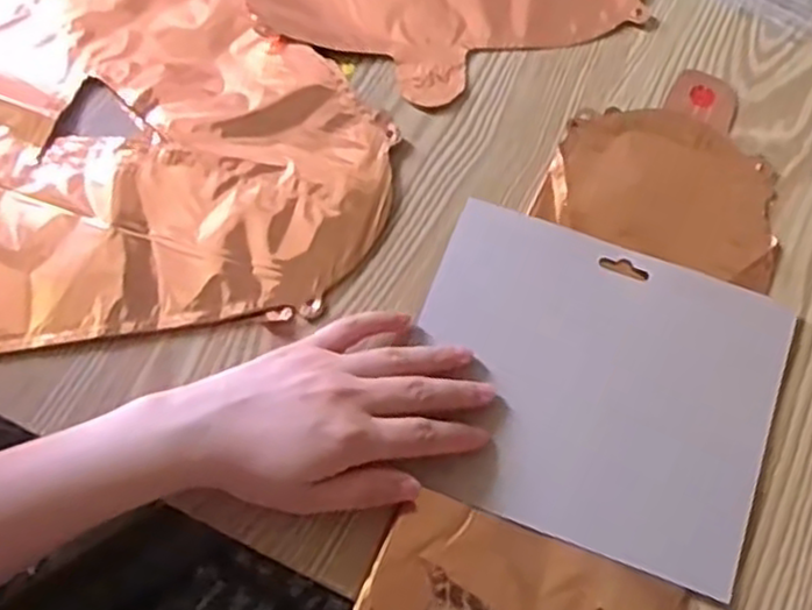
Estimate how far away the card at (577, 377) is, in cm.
43.5
